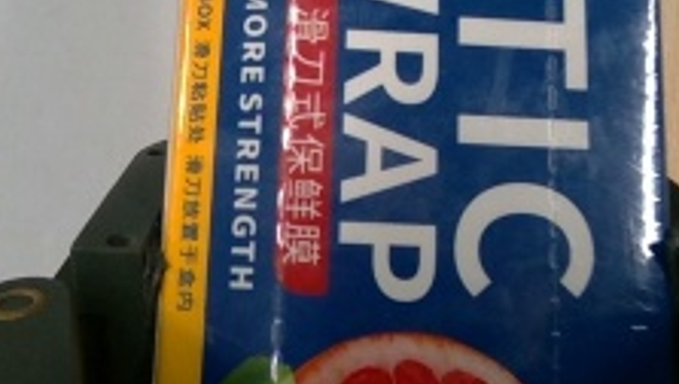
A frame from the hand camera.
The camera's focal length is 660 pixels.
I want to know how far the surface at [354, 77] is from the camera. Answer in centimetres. 7.1 cm
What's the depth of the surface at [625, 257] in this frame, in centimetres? 6.9 cm
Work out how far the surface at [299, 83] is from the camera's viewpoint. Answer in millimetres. 71 mm
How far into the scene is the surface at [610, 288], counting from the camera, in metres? 0.069 m
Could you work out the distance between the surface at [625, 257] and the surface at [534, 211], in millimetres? 10 mm
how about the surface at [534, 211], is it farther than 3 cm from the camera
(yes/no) yes
